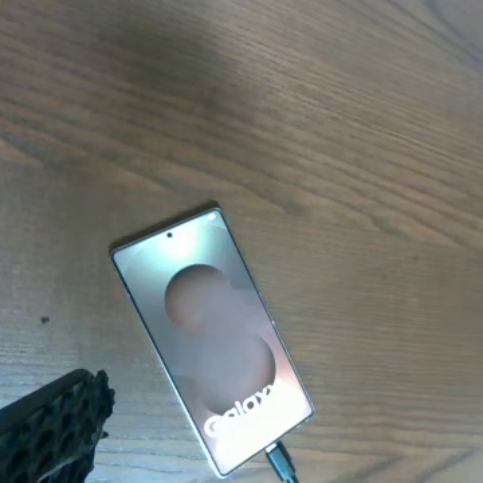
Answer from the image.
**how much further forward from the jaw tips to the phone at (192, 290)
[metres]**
0.172 m more.

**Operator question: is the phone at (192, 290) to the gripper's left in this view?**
yes

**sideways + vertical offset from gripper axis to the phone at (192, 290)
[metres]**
Move the gripper 0.074 m to the left and 0.082 m down.

